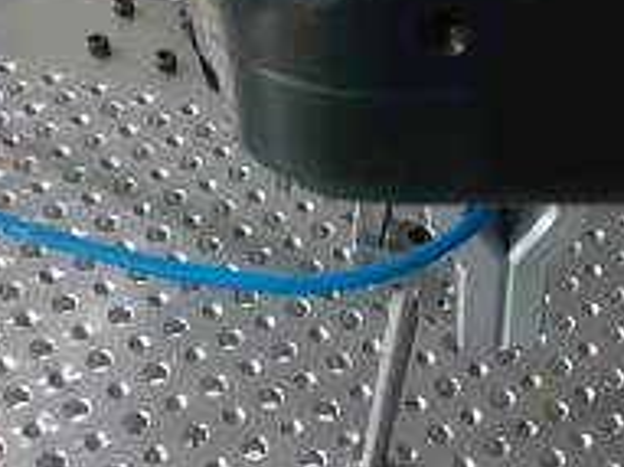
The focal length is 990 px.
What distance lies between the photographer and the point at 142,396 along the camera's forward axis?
0.342 meters

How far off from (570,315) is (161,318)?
0.153 m

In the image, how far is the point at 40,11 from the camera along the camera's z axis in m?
0.472

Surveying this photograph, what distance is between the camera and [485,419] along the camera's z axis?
343mm

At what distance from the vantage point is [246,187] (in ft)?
1.339

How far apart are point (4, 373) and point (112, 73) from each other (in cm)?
15.6

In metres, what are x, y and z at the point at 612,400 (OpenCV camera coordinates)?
(0.109, 0.060, 0.349)

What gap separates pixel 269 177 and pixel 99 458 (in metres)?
0.138

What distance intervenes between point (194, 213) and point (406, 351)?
15.6cm

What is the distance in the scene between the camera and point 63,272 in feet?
1.232

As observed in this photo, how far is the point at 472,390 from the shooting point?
35.0cm

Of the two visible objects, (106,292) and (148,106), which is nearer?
(106,292)

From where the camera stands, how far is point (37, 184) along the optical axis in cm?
40.4

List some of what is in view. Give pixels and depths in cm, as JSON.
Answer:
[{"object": "post", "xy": [383, 393], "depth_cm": 28.0}]

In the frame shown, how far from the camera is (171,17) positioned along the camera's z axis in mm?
475

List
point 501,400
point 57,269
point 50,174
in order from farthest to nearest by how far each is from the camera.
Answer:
point 50,174, point 57,269, point 501,400

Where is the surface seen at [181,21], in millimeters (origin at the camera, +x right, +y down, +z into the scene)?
(-59, -97, 467)

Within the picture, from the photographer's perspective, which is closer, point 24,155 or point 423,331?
point 423,331
